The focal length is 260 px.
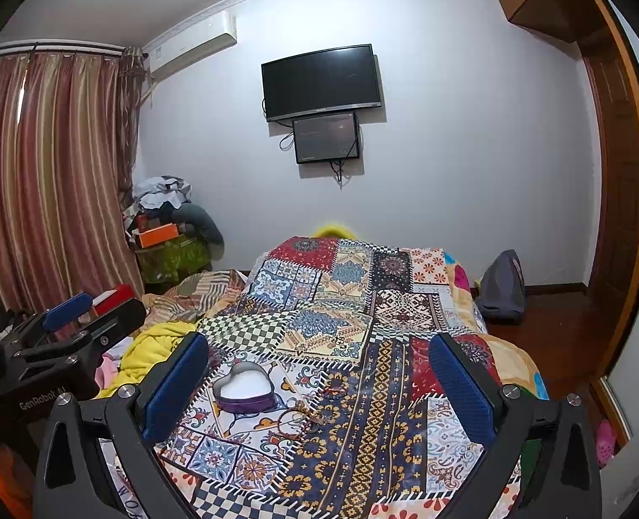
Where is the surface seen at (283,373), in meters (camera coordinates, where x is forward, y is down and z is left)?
(0.434, 0.203, 0.064)

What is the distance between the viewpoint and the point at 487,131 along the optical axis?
3.984ft

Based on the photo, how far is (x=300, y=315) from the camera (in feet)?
1.89

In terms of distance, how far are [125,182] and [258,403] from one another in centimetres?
226.8

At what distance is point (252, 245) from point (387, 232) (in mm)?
959

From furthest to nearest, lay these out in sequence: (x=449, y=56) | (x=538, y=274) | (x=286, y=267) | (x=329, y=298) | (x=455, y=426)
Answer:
1. (x=538, y=274)
2. (x=449, y=56)
3. (x=286, y=267)
4. (x=329, y=298)
5. (x=455, y=426)

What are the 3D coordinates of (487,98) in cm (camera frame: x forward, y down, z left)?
(113.3, -99.8, -103.9)

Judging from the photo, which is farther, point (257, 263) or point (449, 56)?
point (449, 56)

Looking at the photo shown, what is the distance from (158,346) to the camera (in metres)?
0.58

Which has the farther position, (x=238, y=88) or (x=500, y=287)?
(x=238, y=88)

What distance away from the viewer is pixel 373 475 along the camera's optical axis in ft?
0.76

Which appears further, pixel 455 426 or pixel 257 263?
pixel 257 263

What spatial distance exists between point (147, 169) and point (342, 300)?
2.15m

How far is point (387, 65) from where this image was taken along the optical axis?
1231 mm

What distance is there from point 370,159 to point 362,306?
1.05 metres

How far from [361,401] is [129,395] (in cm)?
38.0

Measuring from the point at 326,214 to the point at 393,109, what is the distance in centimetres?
80.3

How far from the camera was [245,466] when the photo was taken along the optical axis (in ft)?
0.79

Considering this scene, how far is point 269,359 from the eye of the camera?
466mm

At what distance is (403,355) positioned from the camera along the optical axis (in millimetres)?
423

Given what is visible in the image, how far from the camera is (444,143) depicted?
52.13 inches

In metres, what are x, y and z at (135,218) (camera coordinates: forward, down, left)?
(1.605, -0.316, 1.391)

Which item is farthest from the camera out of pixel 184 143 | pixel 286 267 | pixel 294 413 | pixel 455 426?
pixel 184 143
